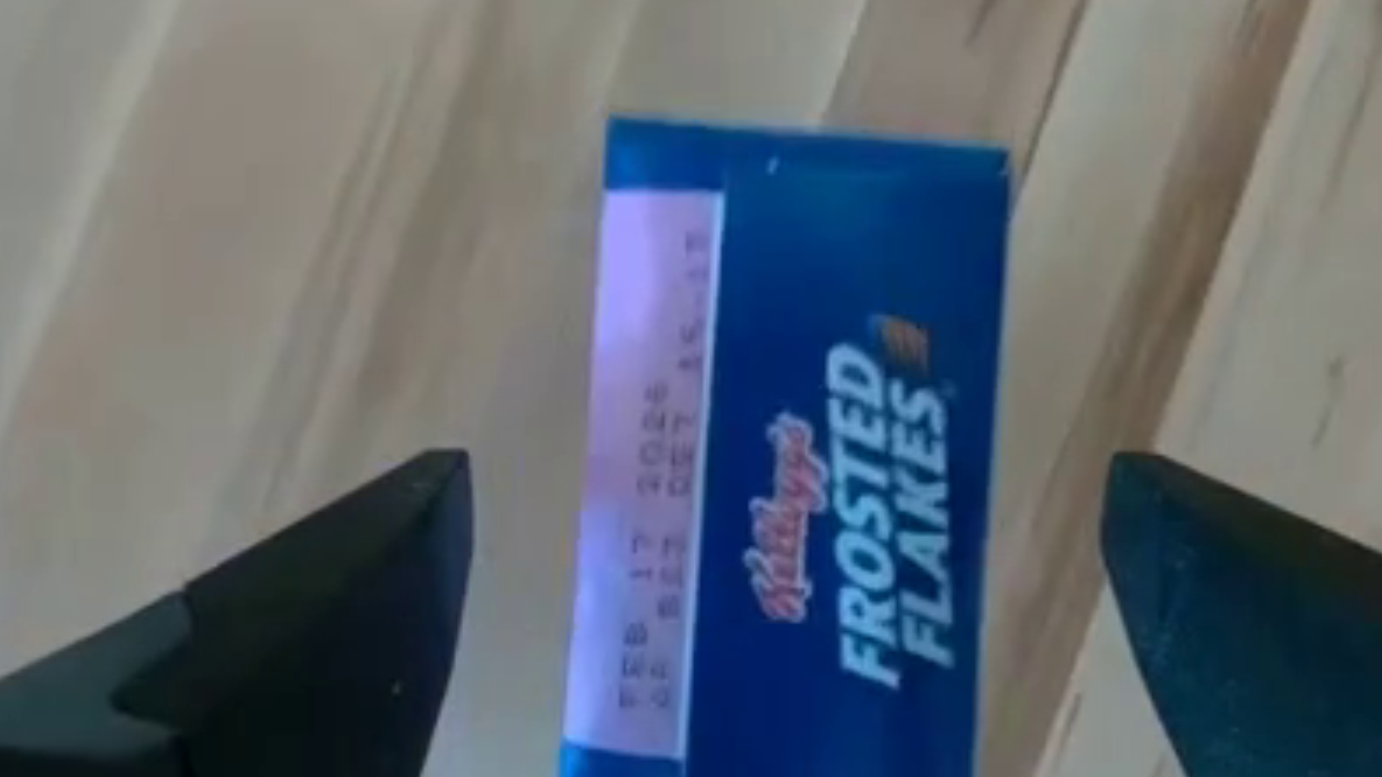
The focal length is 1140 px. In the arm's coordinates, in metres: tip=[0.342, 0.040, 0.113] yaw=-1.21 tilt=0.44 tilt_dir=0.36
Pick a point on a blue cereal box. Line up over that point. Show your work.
Blue cereal box: at (792, 484)
Going straight down, the gripper lands at: (805, 509)
Gap right in the image ≈ -0.001 m
Gap up in the image ≈ 0.003 m
Image right, in the arm's axes = (cos(yaw), sin(yaw)) = (cos(-1.21), sin(-1.21)) = (0.353, -0.936)
Image up, in the arm's axes = (-sin(yaw), cos(yaw)) = (0.936, 0.353)
Move = gap right × image right + gap up × image up = -0.001 × (0.353, -0.936) + 0.003 × (0.936, 0.353) = (0.002, 0.002) m
New position = tip + move = (0.342, 0.040) + (0.002, 0.002) = (0.344, 0.042) m
Distance to move = √(0.002² + 0.002²) = 0.003 m
Lined up before the move (within 0.02 m)? 0.003 < 0.02, so yes
